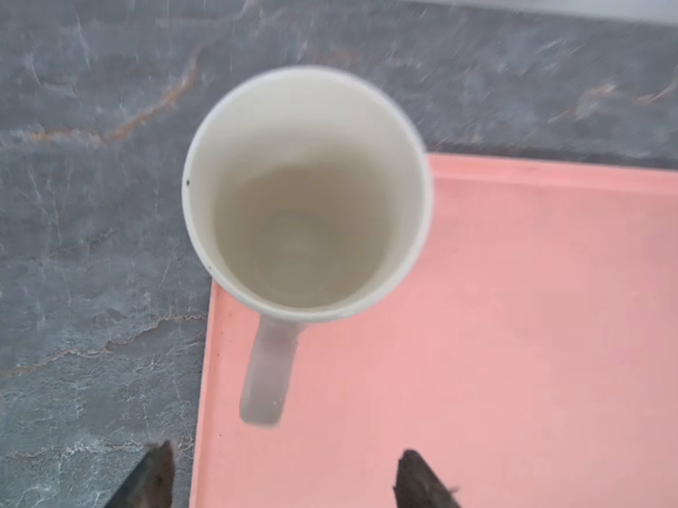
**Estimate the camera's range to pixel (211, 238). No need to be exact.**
12cm

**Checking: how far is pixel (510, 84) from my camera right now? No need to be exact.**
27cm

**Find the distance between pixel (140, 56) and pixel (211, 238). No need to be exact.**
18cm

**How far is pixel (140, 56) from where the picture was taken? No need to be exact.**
24cm

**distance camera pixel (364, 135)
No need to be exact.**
14cm

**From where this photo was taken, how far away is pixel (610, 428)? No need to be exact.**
23cm

